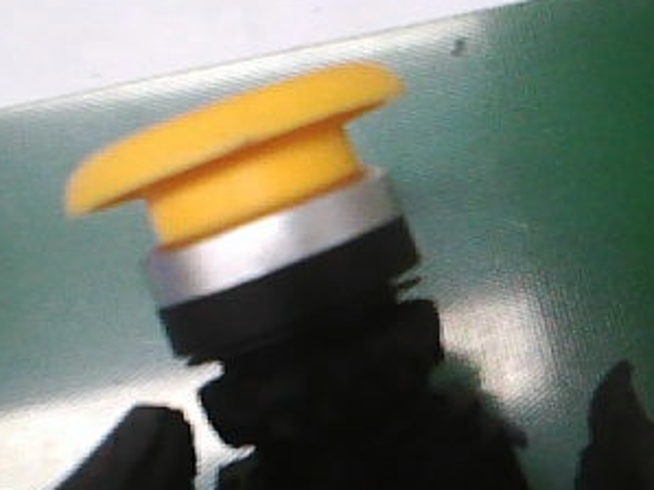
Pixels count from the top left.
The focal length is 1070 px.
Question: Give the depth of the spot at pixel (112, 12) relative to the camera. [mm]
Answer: Around 292 millimeters

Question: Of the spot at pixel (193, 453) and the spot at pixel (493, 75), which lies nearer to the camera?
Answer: The spot at pixel (193, 453)

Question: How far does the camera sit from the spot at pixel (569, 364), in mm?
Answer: Around 205 millimeters

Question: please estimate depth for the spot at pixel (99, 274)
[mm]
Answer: Around 213 millimeters

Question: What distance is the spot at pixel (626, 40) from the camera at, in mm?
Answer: Around 211 millimeters

